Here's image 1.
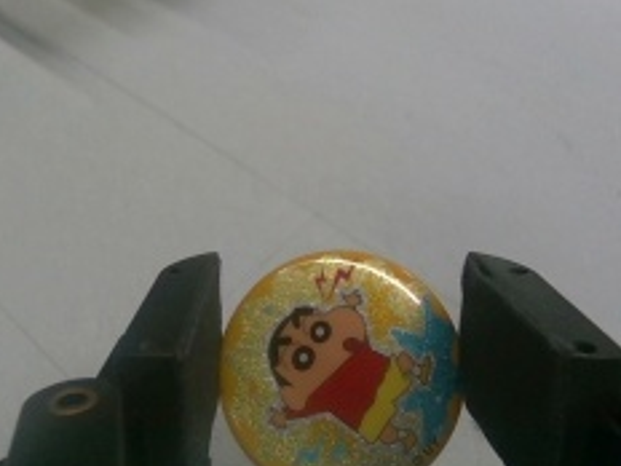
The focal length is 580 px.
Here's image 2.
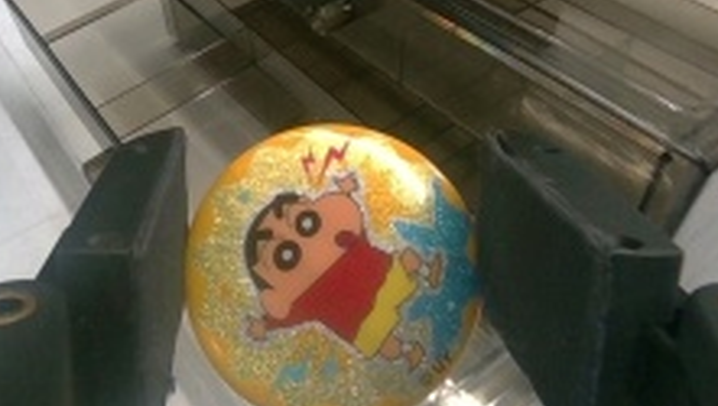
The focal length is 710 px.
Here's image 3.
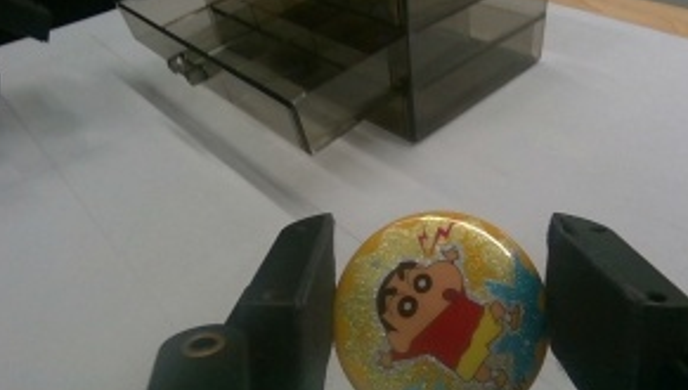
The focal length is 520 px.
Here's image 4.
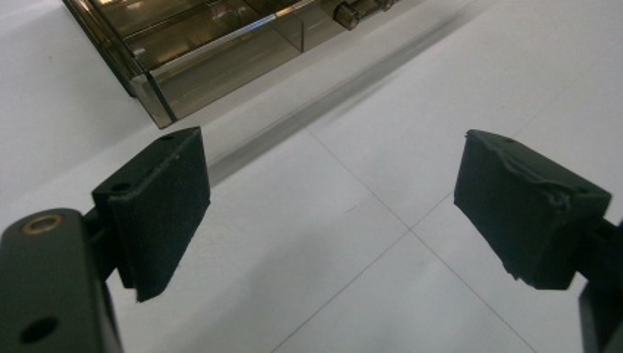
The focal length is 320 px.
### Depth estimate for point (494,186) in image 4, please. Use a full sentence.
The range from the camera to point (494,186) in image 4 is 0.079 meters.

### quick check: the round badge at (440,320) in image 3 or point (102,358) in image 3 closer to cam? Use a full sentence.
Looking at the round badge at (440,320) in image 3 and point (102,358) in image 3, the camera sits closer to the round badge at (440,320) in image 3.

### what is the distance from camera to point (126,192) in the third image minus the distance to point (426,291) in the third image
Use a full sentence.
Relative to point (426,291) in the third image, point (126,192) in the third image is further back by 0.239 meters.

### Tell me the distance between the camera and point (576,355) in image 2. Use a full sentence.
The range from the camera to point (576,355) in image 2 is 0.078 meters.

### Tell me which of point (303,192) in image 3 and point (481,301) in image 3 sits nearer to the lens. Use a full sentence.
In the depth comparison of point (303,192) in image 3 and point (481,301) in image 3, the closer one is point (481,301) in image 3.

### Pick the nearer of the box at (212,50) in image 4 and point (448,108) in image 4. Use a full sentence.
Of the box at (212,50) in image 4 and point (448,108) in image 4, the shallower in depth is the box at (212,50) in image 4.

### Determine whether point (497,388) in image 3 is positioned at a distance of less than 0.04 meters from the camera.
nope

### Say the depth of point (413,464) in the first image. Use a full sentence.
The range from the camera to point (413,464) in the first image is 0.083 meters.

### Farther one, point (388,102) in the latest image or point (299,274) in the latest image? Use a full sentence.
Out of point (388,102) in the latest image and point (299,274) in the latest image, the one further from the camera is point (388,102) in the latest image.

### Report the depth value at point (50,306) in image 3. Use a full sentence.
The camera is separated from point (50,306) in image 3 by 0.262 meters.

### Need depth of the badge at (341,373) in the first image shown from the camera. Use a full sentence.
The badge at (341,373) in the first image shown appears at a camera distance of 0.084 meters.

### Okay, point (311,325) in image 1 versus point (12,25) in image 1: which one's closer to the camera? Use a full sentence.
Comparing point (311,325) in image 1 and point (12,25) in image 1, the smaller distance from the camera belongs to point (311,325) in image 1.

